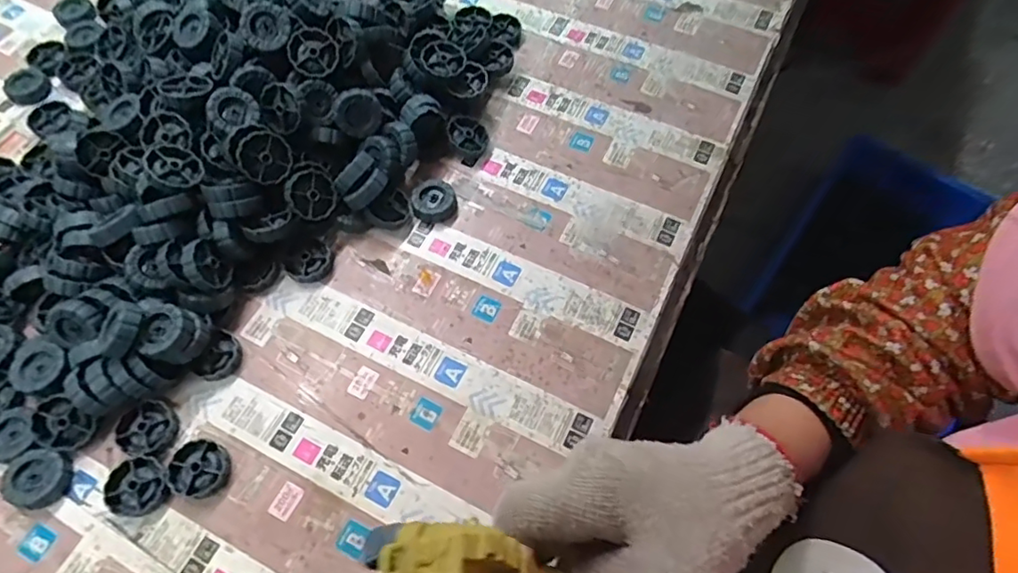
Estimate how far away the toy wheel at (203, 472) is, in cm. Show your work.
Endpoints: (167, 468), (232, 468)
Physical size ≈ 4.5 cm
Size in the image = 232 - 167 = 65 px
Focal length ≈ 580 px
Depth = focal length × physical size / size in the image = 580 × 4.5 / 65 = 40.2 cm
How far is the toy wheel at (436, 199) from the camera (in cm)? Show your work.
Endpoints: (410, 201), (457, 201)
Physical size ≈ 4.1 cm
Size in the image = 457 - 410 = 47 px
Depth = focal length × physical size / size in the image = 580 × 4.1 / 47 = 50.6 cm
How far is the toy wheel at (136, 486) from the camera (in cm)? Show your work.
Endpoints: (103, 492), (171, 492)
Physical size ≈ 4.7 cm
Size in the image = 171 - 103 = 68 px
Depth = focal length × physical size / size in the image = 580 × 4.7 / 68 = 40.1 cm
